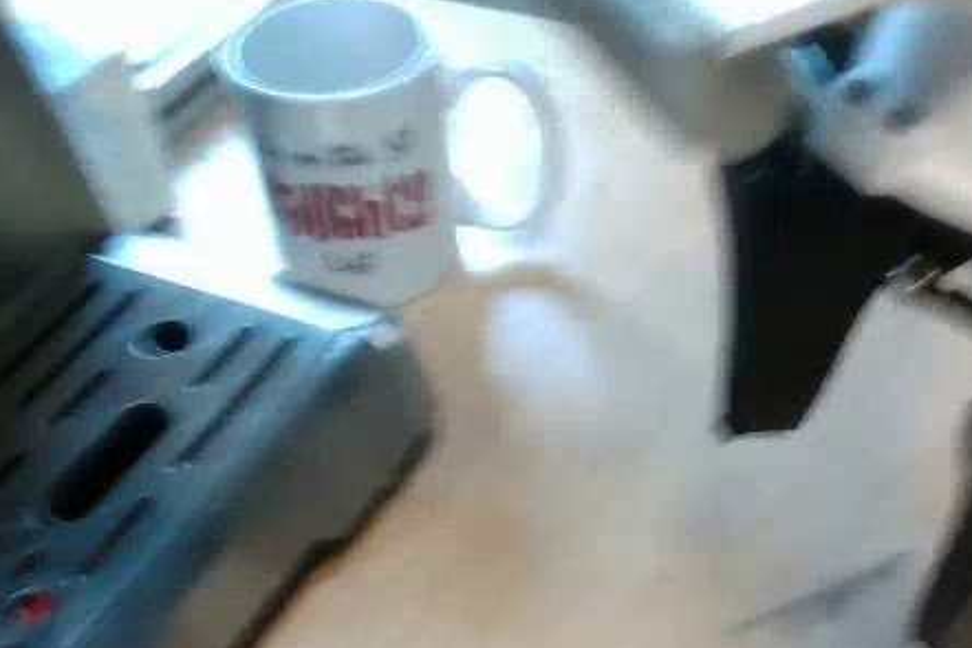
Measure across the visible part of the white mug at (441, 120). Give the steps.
Real size ~ 11.0 cm
Edges: (268, 178), (542, 87)
Size in the image = sqrt((542 - 268)**2 + (178 - 87)**2) = 289 px
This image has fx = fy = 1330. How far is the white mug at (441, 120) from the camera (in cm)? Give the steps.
Depth = focal length * real size / size in the image = 1330 * 11.0 / 289 = 50.6 cm
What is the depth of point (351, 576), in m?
0.45
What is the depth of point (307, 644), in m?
0.43
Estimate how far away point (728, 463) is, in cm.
47.1
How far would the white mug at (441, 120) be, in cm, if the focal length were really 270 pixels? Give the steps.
Depth = focal length * real size / size in the image = 270 * 11.0 / 289 = 10.3 cm
